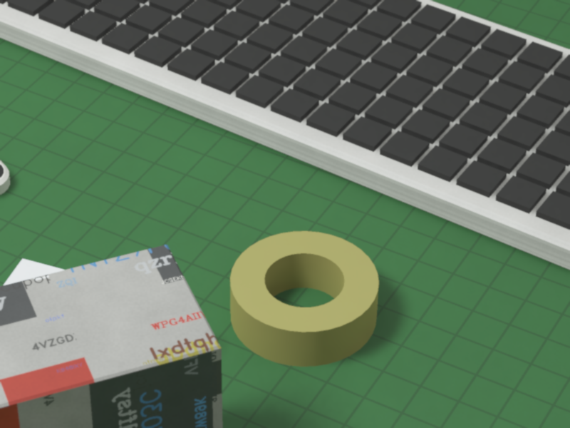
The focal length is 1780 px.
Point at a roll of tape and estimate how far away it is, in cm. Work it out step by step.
Location: (303, 326)
Edge pixels: (230, 298), (377, 298)
Size in the image = 377 - 230 = 147 px
Real size ~ 5.8 cm
Depth = focal length * real size / size in the image = 1780 * 5.8 / 147 = 70.2 cm
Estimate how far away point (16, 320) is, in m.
0.591
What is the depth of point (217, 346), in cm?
58.4
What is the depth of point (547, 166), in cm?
76.9
